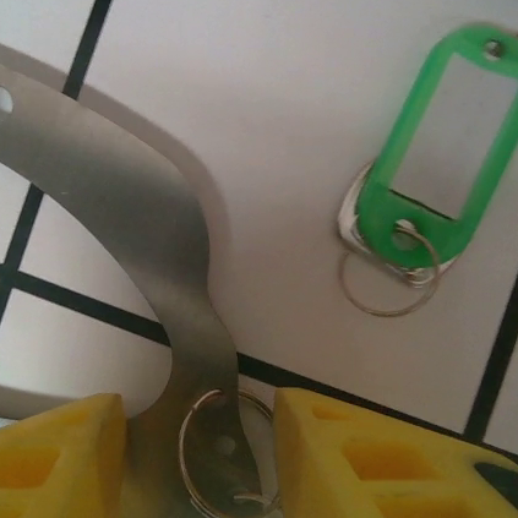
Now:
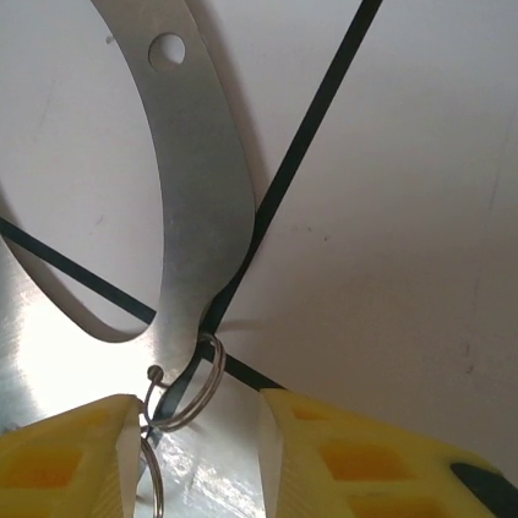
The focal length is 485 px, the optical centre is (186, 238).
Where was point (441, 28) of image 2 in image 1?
[49, 366]
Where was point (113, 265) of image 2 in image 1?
out of view
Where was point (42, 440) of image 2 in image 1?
on the gripper
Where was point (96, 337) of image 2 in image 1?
out of view
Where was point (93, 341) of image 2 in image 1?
out of view
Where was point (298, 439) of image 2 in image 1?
on the gripper
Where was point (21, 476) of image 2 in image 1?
on the gripper
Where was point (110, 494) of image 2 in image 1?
on the gripper
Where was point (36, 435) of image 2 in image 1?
on the gripper
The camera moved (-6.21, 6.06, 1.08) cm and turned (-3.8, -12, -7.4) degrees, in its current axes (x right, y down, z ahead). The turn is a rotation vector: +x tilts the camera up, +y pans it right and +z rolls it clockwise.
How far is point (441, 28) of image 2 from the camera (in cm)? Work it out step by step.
Same point in image 1: (49, 366)
Lens distortion: small
Corrected for the turn = (49, 366) rotated by (3.8, 12, 7.4) degrees = (143, 317)
Shift in x = 143 − 441 = -298 px
Pixels from centre = 143 − 186 = -43 px
Depth = (focal length × move right − pixels from centre × move ahead) / shift = (485 × (-6.21) − (-43) × 1.08) / (-298) = (-3011.85 − (-46.44)) / (-298) = -2965.41 / (-298) = 10.0 cm
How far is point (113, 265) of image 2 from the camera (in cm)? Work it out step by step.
Same point in image 1: out of view, so can't triangulate
Depth by eye ≈ 12.2 cm
